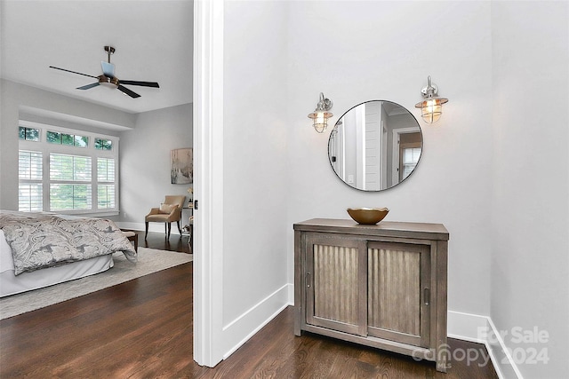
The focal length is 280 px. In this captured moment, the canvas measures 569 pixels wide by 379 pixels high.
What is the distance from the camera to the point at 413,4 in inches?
78.9

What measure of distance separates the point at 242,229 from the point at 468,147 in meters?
1.56

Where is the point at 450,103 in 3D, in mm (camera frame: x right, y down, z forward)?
(1107, -576, 1893)

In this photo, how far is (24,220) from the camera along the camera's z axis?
2984 mm

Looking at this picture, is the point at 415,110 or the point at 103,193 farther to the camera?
the point at 103,193

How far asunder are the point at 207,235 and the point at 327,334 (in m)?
0.99

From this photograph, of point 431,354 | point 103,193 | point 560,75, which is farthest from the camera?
point 103,193

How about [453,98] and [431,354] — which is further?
[453,98]

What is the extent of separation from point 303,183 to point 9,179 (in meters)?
5.46

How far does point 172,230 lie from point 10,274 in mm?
3641

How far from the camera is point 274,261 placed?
7.27ft

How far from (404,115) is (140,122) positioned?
6.49 metres

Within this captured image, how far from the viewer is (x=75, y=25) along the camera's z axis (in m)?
3.21

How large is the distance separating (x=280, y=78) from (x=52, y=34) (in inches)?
122

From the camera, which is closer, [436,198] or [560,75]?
[560,75]

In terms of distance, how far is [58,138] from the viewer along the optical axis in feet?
20.0

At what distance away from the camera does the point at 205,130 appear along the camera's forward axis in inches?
60.3

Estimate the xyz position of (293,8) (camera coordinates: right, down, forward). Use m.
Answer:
(0.08, -1.54, 2.40)

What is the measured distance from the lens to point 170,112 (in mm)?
6359

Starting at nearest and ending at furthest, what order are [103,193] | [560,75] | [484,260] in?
[560,75], [484,260], [103,193]

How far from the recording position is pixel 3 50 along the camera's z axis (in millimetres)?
3779

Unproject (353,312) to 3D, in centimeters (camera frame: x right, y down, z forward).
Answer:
(42, 76, 174)

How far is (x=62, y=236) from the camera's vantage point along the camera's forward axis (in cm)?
289
